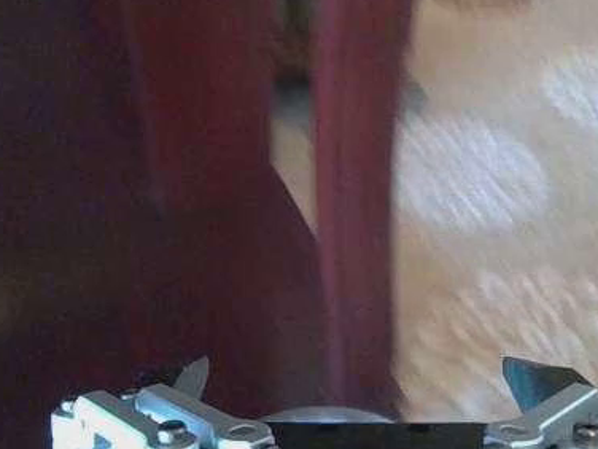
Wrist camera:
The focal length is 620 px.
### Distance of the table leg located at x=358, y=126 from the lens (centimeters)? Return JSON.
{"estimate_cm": 49.7}

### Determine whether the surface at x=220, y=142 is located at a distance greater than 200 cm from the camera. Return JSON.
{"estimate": false}

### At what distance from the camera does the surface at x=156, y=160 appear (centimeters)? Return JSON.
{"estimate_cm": 85.5}

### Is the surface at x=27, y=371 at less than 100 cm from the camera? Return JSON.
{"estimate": true}

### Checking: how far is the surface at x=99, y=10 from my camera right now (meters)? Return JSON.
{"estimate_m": 0.717}

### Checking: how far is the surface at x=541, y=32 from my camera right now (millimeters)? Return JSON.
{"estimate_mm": 1578}

